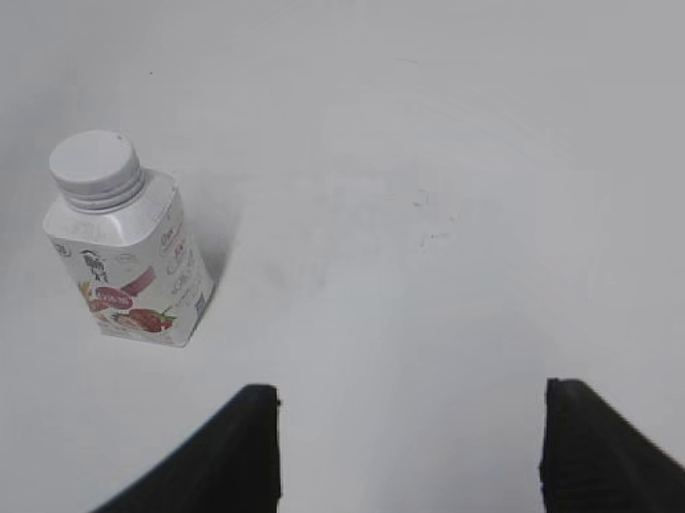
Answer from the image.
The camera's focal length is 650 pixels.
(1) What's the bottle's width? I need it in centimeters. A rough figure will do.
Solution: 6 centimetres
(2) Can you tell how far the bottle is from the camera? I need it in centimeters. A rough figure will do.
Solution: 33 centimetres
